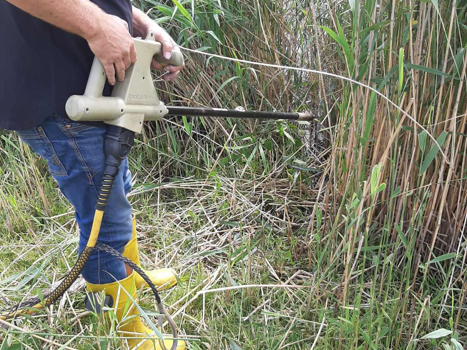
The camera is separated from the black cable connector seen at (x=113, y=159) by 5.3 ft.
The distance from the camera to the yellow rubber boot seen at (x=155, y=275) comes out to 7.3 ft.
Between the blue jeans seen at (x=83, y=188) and the metal lance shaft seen at (x=236, y=112), the lens is nearest to the blue jeans.
Seen from the camera, point (x=83, y=23) lies at a depth of 4.7 ft.
